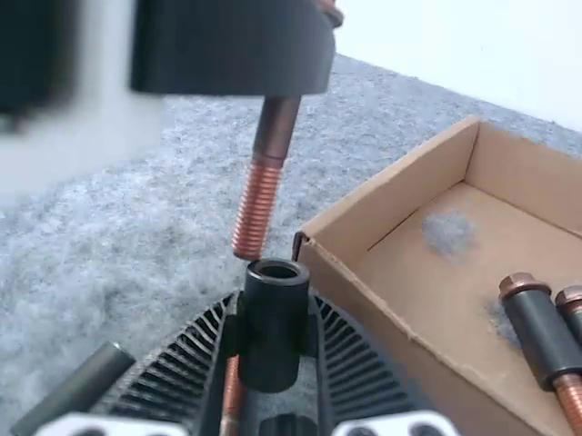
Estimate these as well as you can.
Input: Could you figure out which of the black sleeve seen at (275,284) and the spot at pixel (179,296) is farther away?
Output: Checking the black sleeve seen at (275,284) against the spot at pixel (179,296), the farther from the camera turns out to be the spot at pixel (179,296).
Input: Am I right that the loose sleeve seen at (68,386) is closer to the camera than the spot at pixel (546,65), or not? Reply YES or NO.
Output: YES
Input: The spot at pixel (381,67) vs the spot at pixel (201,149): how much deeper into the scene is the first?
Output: Relative to the camera, the spot at pixel (381,67) is deeper than the spot at pixel (201,149) by 0.134m.
